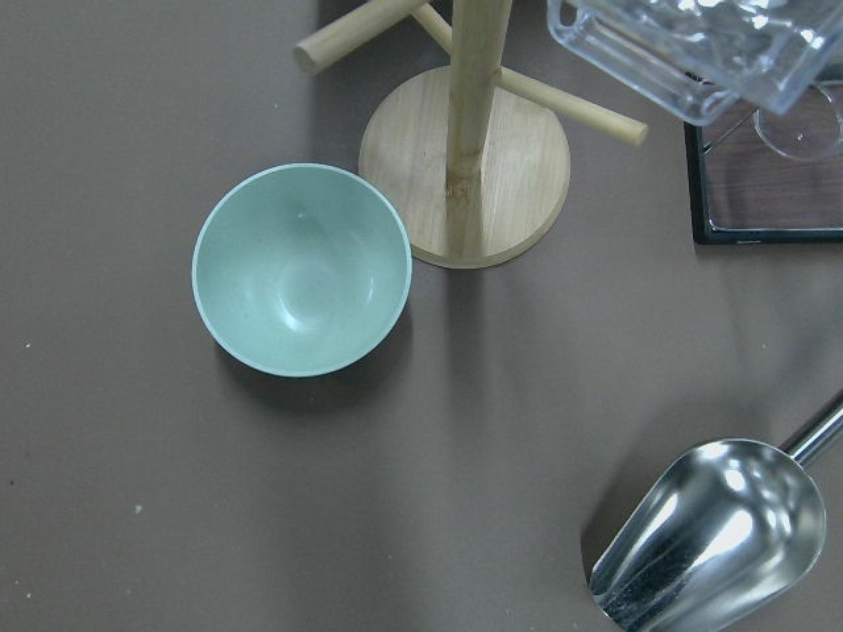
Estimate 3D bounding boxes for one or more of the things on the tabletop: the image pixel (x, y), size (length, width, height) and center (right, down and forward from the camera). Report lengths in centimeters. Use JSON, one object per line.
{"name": "light green bowl", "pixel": [299, 269], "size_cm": [13.1, 13.0, 5.5], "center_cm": [-7.5, -2.7, 40.7]}

